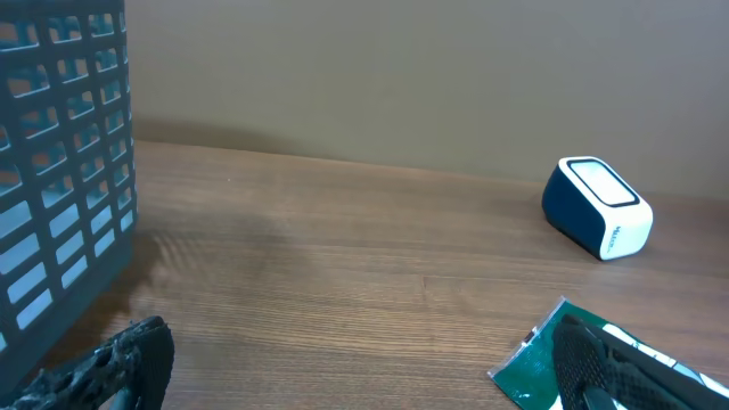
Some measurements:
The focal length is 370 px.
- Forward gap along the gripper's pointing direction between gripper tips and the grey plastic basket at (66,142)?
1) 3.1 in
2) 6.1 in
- 2) 6.1 in
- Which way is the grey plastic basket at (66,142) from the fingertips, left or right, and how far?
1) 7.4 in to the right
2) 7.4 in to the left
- 2) 7.4 in to the left
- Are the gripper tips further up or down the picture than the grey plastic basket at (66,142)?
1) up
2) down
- 2) down
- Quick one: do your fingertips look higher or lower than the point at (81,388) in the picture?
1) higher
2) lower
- 1) higher
